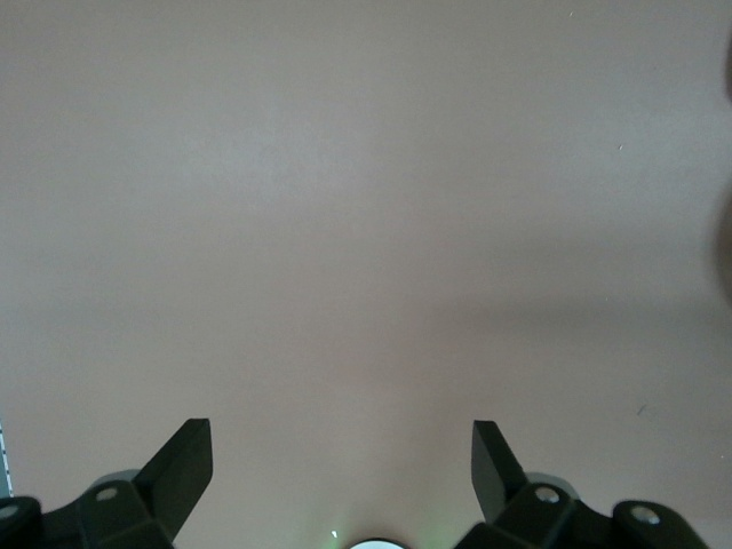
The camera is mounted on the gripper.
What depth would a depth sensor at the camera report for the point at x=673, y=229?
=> 23.4 inches.
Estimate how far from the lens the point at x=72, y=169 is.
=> 25.7 inches.
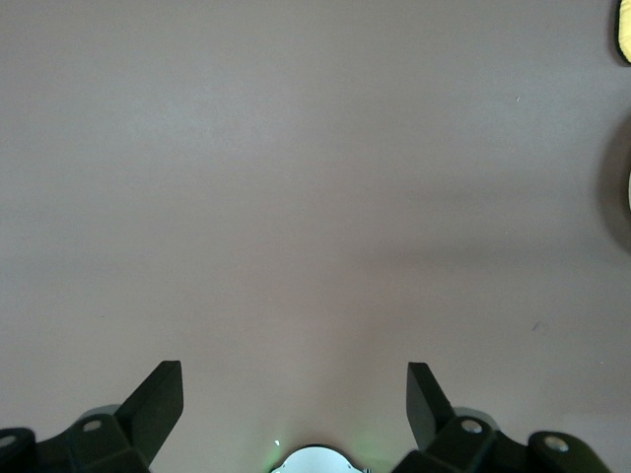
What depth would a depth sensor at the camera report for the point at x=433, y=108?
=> 22.7 inches.
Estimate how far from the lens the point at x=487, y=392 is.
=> 26.9 inches.
